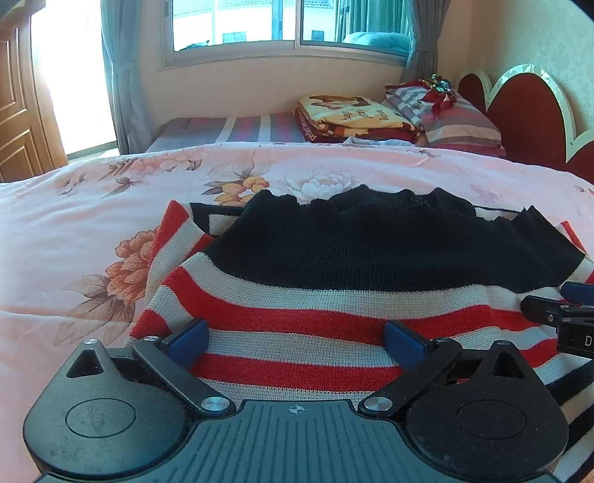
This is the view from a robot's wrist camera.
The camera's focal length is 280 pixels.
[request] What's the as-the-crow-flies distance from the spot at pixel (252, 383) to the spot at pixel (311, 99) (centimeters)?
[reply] 155.9 cm
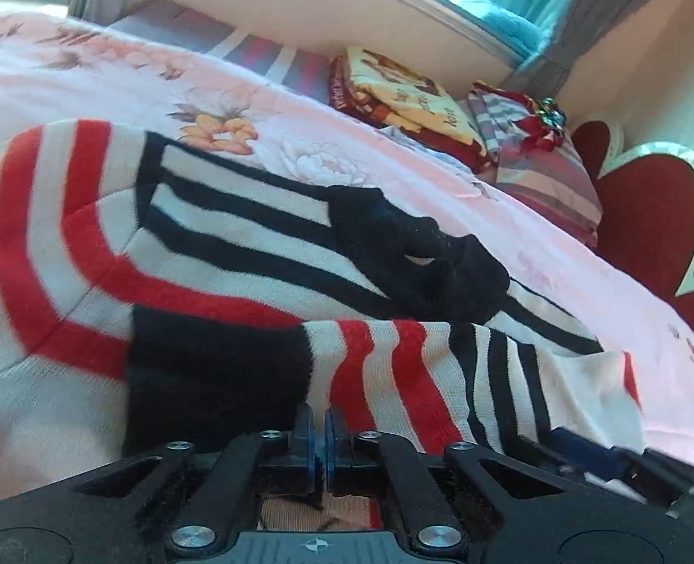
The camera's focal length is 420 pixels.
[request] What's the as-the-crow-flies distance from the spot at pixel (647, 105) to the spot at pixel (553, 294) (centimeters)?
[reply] 176.0 cm
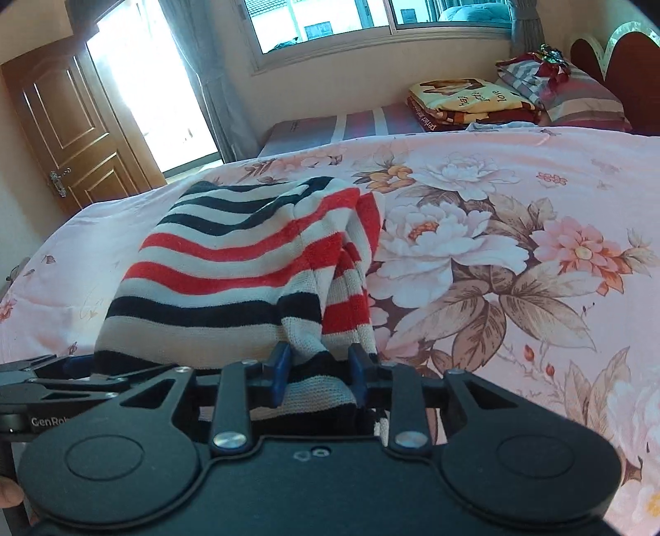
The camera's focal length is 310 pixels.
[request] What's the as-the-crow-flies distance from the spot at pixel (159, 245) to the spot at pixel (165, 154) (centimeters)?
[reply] 304.0 cm
